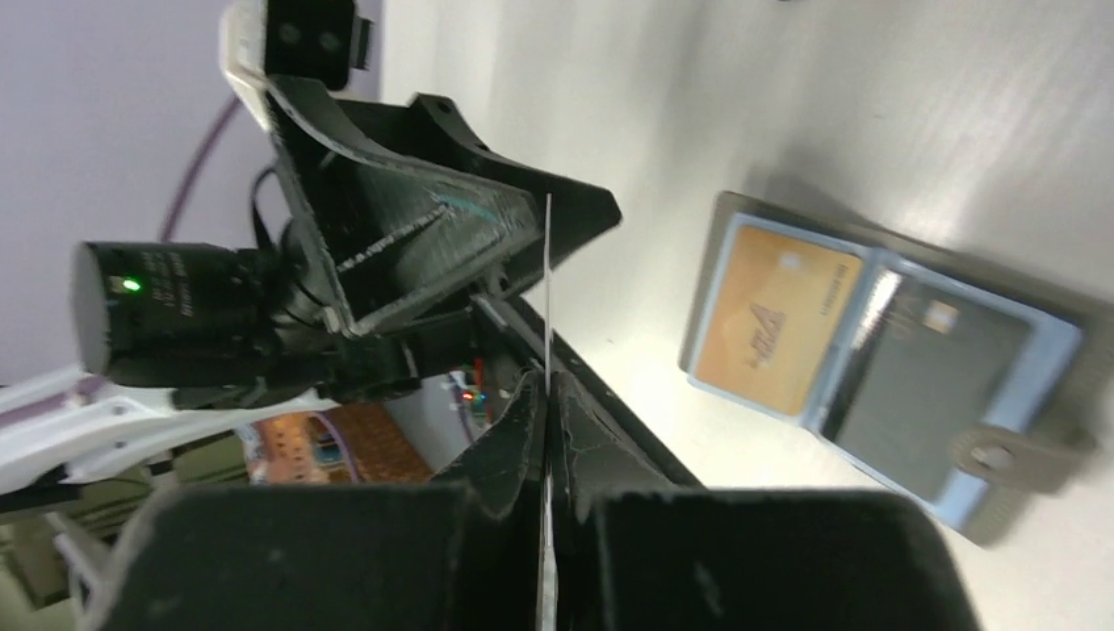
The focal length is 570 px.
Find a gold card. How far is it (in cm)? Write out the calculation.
Pixel: (791, 279)
Edges: (715, 297), (831, 338)
Size in pixels = sqrt((831 - 715)^2 + (338 - 297)^2) = 123 px
Actual size ≈ 5.4 cm
Distance = focal length * actual size / size in pixels = 570 * 5.4 / 123 = 25.0 cm
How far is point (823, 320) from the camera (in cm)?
25.1
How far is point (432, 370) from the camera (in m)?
0.52
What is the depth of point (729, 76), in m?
0.28
